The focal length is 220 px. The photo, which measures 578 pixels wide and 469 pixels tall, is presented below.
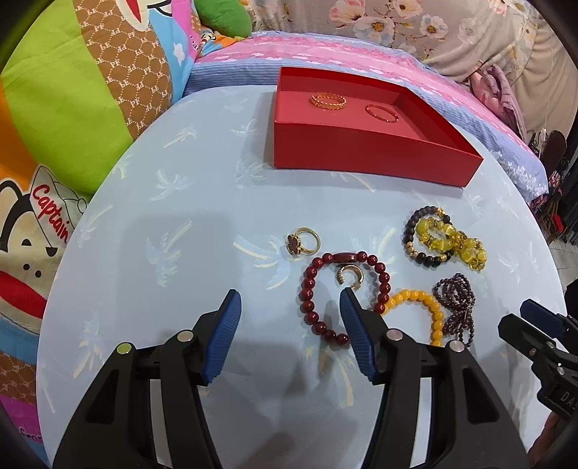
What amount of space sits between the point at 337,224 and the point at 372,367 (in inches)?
4.72

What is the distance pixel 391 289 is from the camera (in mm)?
141

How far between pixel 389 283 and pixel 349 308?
58mm

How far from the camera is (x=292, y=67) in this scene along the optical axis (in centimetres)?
29.8

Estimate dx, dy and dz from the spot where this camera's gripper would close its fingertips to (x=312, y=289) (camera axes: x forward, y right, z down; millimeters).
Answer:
(9, 15, 1)

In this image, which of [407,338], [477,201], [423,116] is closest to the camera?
[407,338]

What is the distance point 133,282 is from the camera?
0.13 metres

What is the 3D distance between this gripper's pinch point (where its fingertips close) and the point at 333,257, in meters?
0.04

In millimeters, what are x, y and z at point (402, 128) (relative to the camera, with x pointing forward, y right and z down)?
(287, 177, -166)

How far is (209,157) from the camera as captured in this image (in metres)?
0.21

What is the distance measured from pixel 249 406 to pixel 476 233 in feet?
0.84

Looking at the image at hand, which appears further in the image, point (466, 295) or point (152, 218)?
point (152, 218)

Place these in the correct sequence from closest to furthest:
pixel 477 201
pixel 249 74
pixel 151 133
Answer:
pixel 477 201 < pixel 151 133 < pixel 249 74

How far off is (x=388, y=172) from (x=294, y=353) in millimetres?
185

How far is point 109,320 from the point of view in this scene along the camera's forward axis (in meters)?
0.11

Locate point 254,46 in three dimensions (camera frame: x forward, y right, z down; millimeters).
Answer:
(502, -109, -585)

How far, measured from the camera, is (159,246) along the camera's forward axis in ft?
0.49

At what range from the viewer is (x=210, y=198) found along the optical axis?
0.18 meters

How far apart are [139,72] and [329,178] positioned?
32.7cm

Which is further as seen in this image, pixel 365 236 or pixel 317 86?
pixel 317 86

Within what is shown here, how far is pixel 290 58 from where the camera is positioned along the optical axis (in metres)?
0.39

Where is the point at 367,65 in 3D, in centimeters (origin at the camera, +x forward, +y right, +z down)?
(44.9, 21.4, -46.0)

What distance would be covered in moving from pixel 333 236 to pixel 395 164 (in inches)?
4.13

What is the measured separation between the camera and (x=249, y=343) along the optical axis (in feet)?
0.38

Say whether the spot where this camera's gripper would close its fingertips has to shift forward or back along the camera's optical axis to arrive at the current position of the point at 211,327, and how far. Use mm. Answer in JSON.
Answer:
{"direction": "back", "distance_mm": 49}

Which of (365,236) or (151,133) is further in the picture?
(151,133)

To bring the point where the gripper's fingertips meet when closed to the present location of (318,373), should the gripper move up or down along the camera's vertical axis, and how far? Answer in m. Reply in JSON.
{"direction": "down", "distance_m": 0.045}
